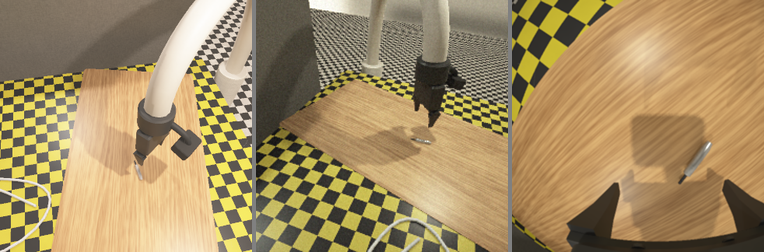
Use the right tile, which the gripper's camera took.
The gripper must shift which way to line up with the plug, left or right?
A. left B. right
B
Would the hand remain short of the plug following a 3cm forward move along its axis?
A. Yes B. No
A
